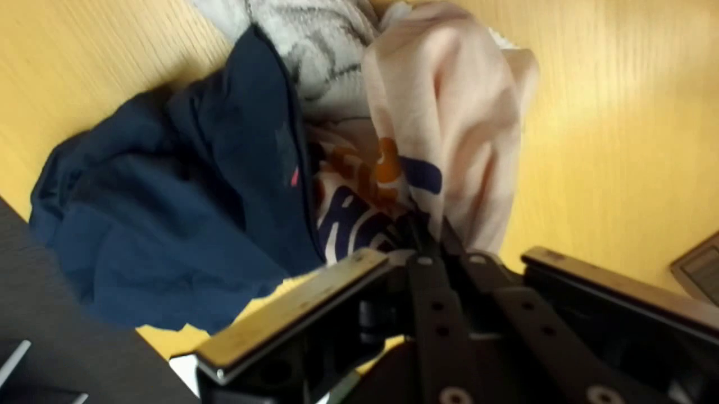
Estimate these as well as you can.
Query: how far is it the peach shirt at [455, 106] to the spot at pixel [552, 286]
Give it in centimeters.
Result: 7.6
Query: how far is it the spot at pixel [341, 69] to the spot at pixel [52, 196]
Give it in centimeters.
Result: 27.9
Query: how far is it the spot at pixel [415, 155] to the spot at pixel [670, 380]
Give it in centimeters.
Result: 9.9
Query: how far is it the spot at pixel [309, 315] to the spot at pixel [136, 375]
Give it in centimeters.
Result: 214.9
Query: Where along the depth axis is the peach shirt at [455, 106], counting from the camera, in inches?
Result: 6.2
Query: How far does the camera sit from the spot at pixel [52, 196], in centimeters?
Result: 35.1
